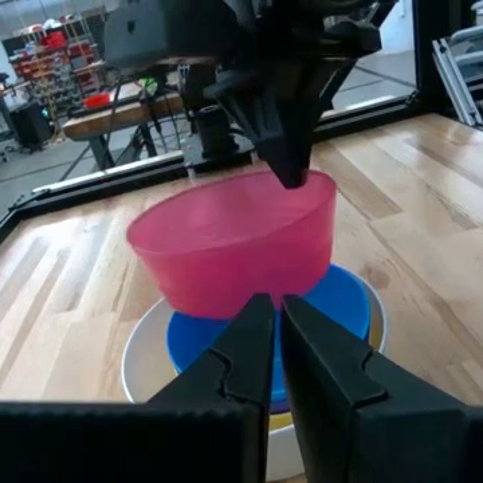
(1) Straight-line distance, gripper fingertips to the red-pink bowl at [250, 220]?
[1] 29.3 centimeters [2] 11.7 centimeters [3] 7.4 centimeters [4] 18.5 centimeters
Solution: 4
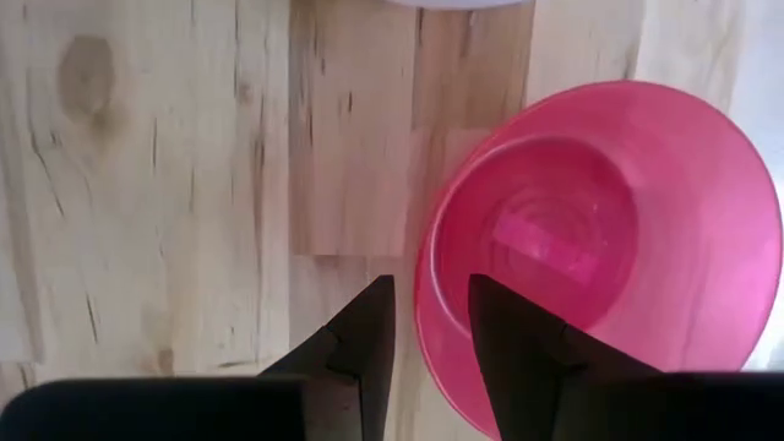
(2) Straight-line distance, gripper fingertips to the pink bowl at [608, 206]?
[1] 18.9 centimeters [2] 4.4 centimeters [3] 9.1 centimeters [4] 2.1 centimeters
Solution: 3
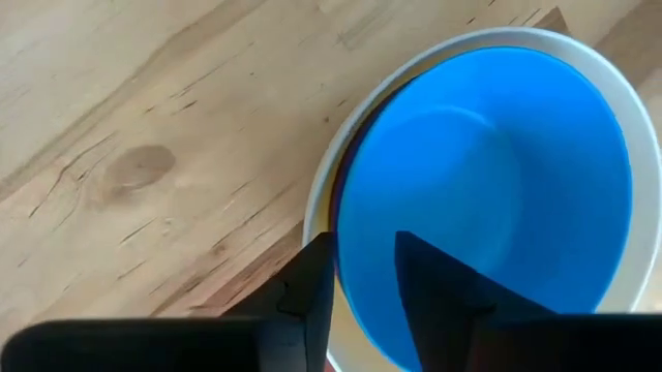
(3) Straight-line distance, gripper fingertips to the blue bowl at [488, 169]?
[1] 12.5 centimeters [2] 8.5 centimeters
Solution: 2
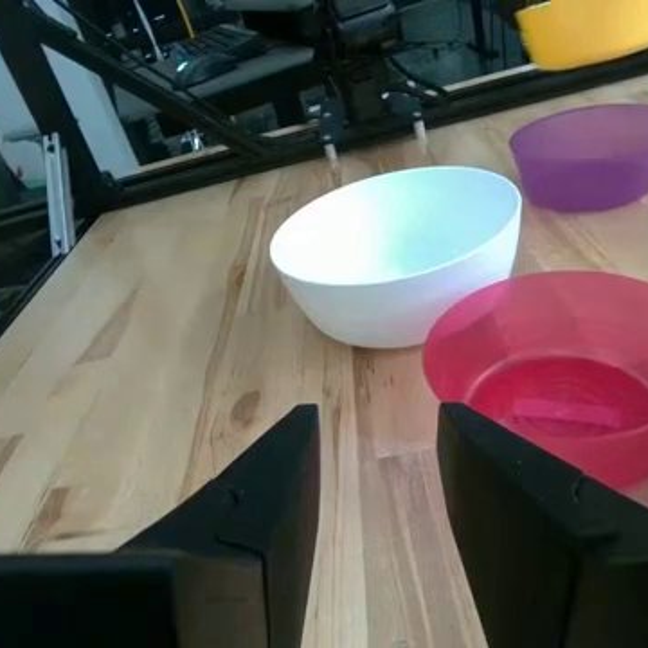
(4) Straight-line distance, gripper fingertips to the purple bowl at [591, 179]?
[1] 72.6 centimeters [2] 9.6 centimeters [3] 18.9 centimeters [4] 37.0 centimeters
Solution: 4
